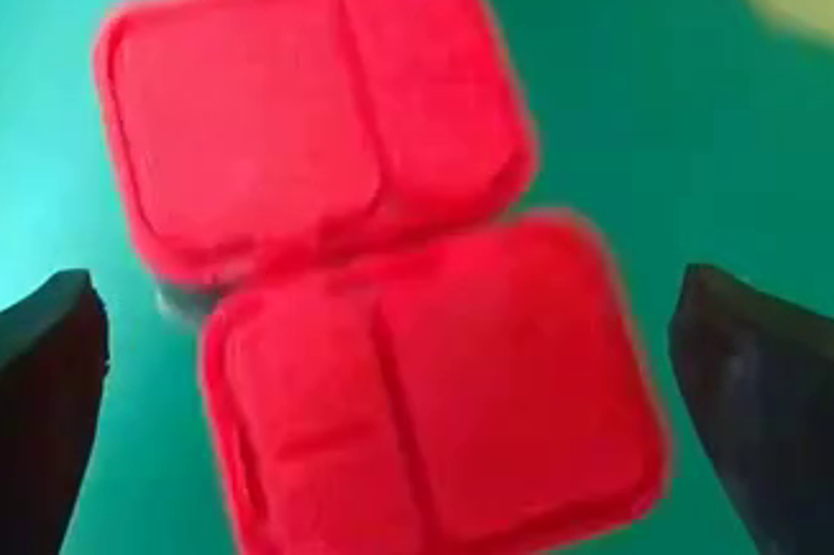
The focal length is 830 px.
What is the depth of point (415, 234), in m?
0.132
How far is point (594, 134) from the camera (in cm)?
23.2
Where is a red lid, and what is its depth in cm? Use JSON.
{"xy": [443, 443], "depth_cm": 12.2}
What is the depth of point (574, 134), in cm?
23.1
